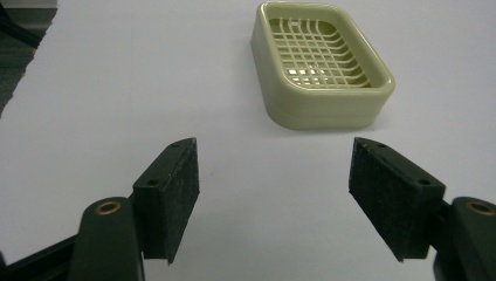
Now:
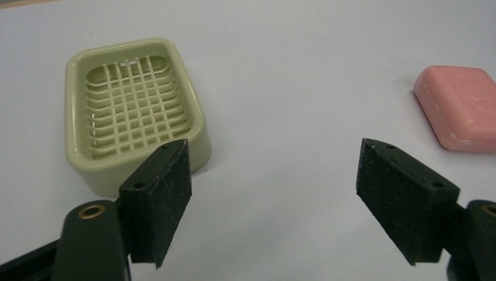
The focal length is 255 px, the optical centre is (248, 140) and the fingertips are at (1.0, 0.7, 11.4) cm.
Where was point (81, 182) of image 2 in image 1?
[263, 107]
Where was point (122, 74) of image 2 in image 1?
[293, 30]
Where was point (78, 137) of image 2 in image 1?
[282, 67]
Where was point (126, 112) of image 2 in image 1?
[305, 61]
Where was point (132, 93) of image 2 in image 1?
[307, 47]
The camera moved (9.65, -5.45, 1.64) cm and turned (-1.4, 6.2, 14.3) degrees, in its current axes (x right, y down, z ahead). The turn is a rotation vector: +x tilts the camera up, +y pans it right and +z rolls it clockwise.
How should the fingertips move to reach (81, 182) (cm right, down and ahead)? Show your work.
Same point in image 1: (263, 107)
Lens distortion: small
Without the rotation = (263, 107) rotated by (1.4, -6.2, -14.3) degrees = (226, 101)
Shift in x = 226 − 81 = 145 px
Pixels from centre = 226 − 248 = -22 px
Depth = (focal length × move right − pixels from centre × move ahead) / shift = (255 × 9.65 − (-22) × 1.64) / 145 = (2460.75 − (-36.08)) / 145 = 2496.83 / 145 = 17.2 cm
Right of the camera = (x − centre x) × depth / focal length = (81 − 248) × 17.2 / 255 = -11.3 cm
Down from the camera = (y − centre y) × depth / focal length = (182 − 140) × 17.2 / 255 = 2.8 cm
From the fingertips = (right, down, depth) − fingertips = (-11.3, 2.8, 17.2) − (1.0, 0.7, 11.4) = (-12.3, 2.1, 5.8) cm
Between the fingers? no
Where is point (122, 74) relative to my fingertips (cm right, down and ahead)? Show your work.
Same point in image 1: (293, 30)
Lens distortion: small
Without the rotation = (293, 30) rotated by (1.4, -6.2, -14.3) degrees = (236, 19)
Shift in x = 236 − 122 = 114 px
Pixels from centre = 236 − 248 = -12 px
Depth = (focal length × move right − pixels from centre × move ahead) / shift = (255 × 9.65 − (-12) × 1.64) / 114 = (2460.75 − (-19.68)) / 114 = 2480.43 / 114 = 21.8 cm
Right of the camera = (x − centre x) × depth / focal length = (122 − 248) × 21.8 / 255 = -10.8 cm
Down from the camera = (y − centre y) × depth / focal length = (74 − 140) × 21.8 / 255 = -5.6 cm
From the fingertips = (right, down, depth) − fingertips = (-10.8, -5.6, 21.8) − (1.0, 0.7, 11.4) = (-11.8, -6.3, 10.4) cm
Between the fingers? no
